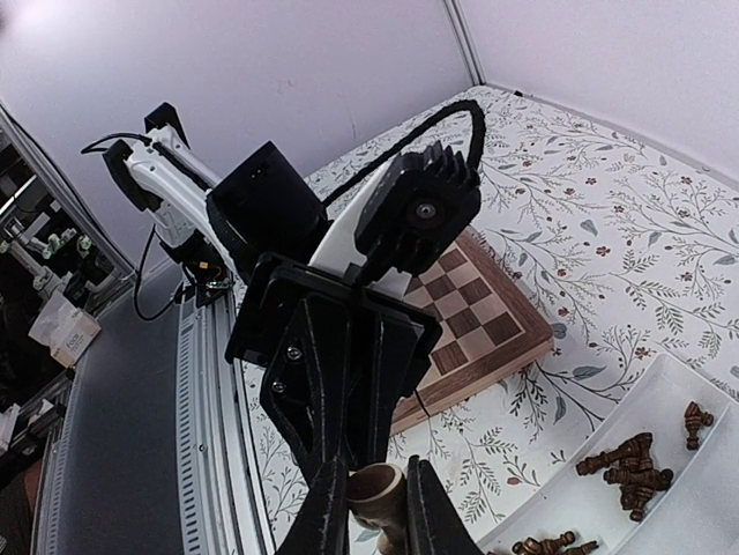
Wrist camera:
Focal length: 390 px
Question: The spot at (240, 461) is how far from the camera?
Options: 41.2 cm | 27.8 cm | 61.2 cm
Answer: 41.2 cm

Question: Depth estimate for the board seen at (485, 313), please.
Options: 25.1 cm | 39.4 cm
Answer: 39.4 cm

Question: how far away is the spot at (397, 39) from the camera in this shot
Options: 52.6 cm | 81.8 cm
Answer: 81.8 cm

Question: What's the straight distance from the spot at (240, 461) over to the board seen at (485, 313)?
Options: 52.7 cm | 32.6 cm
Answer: 32.6 cm

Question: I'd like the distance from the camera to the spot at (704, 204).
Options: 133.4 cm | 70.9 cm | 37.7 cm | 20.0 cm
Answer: 37.7 cm

